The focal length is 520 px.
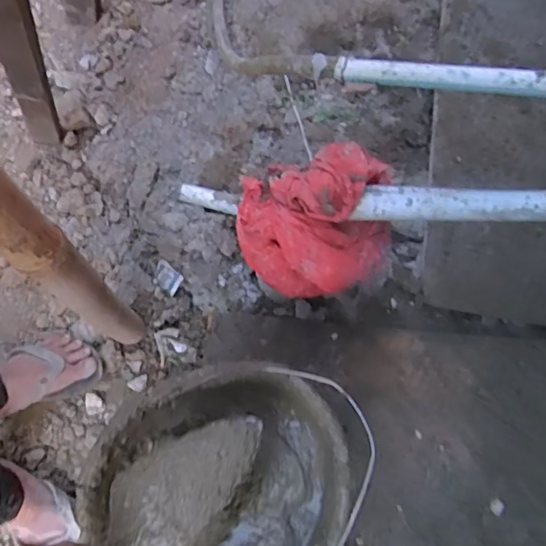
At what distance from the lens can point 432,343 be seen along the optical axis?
0.758 metres

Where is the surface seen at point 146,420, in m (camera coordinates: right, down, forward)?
(-0.154, 0.179, 0.631)

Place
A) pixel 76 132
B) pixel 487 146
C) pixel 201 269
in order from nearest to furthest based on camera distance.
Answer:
pixel 487 146
pixel 201 269
pixel 76 132

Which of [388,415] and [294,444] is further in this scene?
[388,415]

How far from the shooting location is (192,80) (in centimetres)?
99.0

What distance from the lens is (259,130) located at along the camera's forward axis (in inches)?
36.82

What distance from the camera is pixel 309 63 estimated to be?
21.32 inches

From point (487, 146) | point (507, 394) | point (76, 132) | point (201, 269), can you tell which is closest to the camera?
point (507, 394)

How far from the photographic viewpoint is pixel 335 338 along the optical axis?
0.786 meters

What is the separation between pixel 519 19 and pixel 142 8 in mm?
738

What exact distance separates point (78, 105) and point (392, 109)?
0.615m

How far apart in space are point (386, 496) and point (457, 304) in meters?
0.285

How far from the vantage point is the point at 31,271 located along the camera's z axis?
0.552m

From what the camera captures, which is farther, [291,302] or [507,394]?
[291,302]

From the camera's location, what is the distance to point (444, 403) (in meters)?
0.728

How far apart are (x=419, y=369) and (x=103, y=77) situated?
0.842 m

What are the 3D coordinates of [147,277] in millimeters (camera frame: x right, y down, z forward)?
(-232, 8, 963)

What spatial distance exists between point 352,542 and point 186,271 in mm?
517

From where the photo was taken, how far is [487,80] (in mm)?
480

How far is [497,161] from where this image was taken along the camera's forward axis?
31.00 inches

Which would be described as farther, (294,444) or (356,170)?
(294,444)

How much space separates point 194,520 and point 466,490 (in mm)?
394

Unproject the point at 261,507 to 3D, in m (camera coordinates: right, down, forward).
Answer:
(-0.014, 0.279, 0.620)
